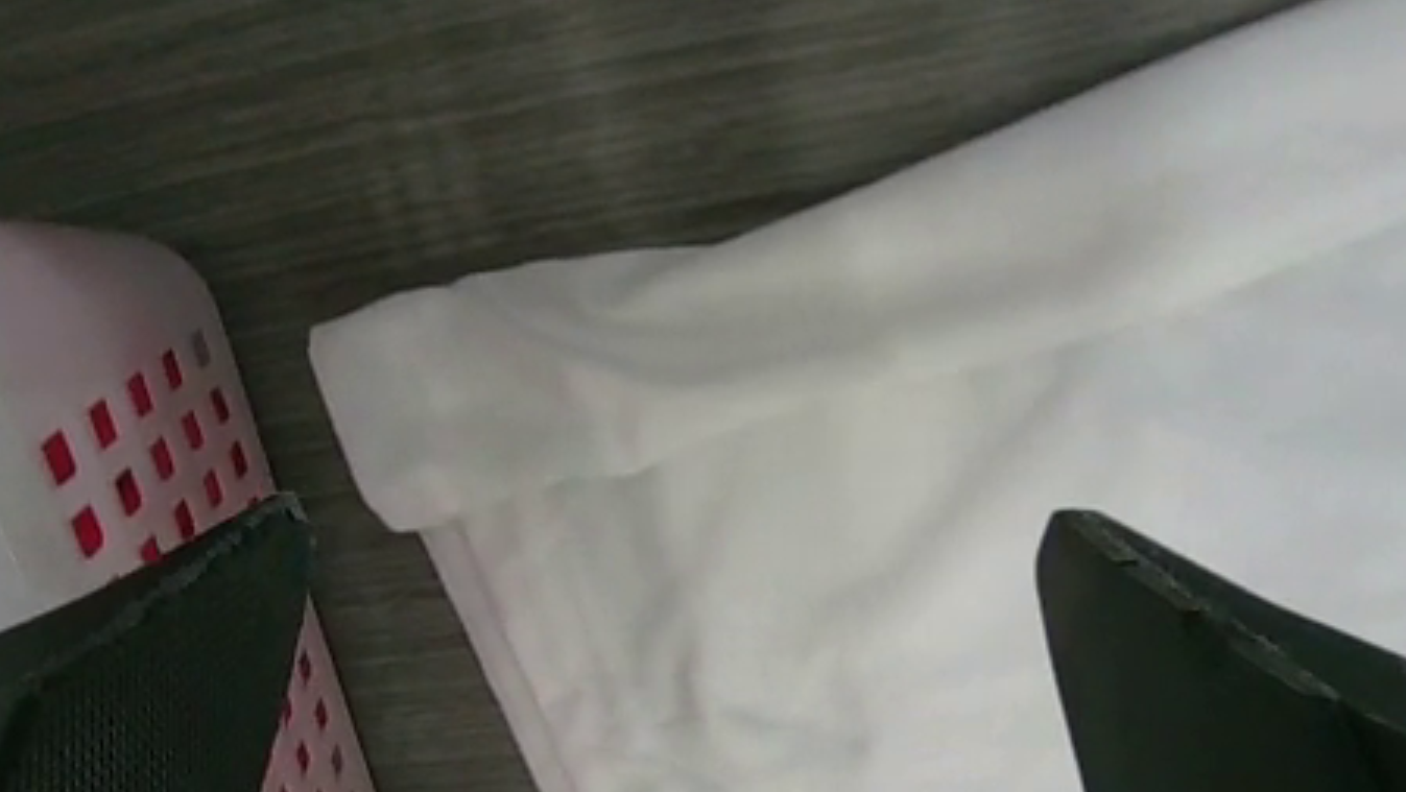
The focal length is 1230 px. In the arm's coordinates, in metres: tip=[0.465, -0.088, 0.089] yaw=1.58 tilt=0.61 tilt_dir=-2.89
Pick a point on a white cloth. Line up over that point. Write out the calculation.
White cloth: at (1329, 302)
Spot straight below the gripper: (750, 376)
Error right in the picture ≈ 0.093 m
Error up in the picture ≈ 0.016 m
Picture right, in the arm's axes = (cos(yaw), sin(yaw)) = (cos(1.58), sin(1.58)) = (-0.009, 1.000)
Picture up, in the arm's axes = (-sin(yaw), cos(yaw)) = (-1.000, -0.009)
Move = error right · picture right + error up · picture up = 0.093 · (-0.009, 1.000) + 0.016 · (-1.000, -0.009) = (-0.017, 0.093) m
New position = tip + move = (0.465, -0.088) + (-0.017, 0.093) = (0.448, 0.005) m
Length of the move = √((-0.017)² + 0.093²) = 0.095 m
Already lined up (within 0.02 m)? 0.095 ≥ 0.02, so no
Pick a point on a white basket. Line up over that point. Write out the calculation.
White basket: at (42, 370)
Spot straight below the gripper: (750, 376)
Error right in the picture ≈ -0.081 m
Error up in the picture ≈ 0.017 m
Picture right, in the arm's axes = (cos(yaw), sin(yaw)) = (cos(1.58), sin(1.58)) = (-0.009, 1.000)
Picture up, in the arm's axes = (-sin(yaw), cos(yaw)) = (-1.000, -0.009)
Move = error right · picture right + error up · picture up = -0.081 · (-0.009, 1.000) + 0.017 · (-1.000, -0.009) = (-0.016, -0.081) m
New position = tip + move = (0.465, -0.088) + (-0.016, -0.081) = (0.449, -0.169) m
Length of the move = √((-0.016)² + (-0.081)²) = 0.083 m
Already lined up (within 0.02 m)? 0.083 ≥ 0.02, so no
